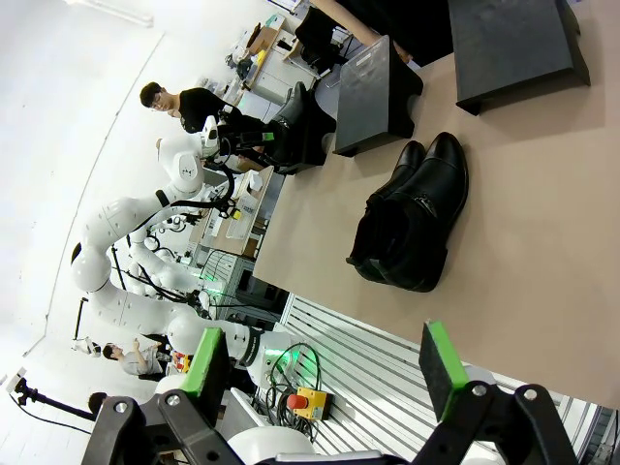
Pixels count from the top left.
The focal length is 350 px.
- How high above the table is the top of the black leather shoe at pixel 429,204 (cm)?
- 9.4cm.
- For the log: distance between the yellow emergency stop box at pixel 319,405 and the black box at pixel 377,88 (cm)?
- 74.9cm.
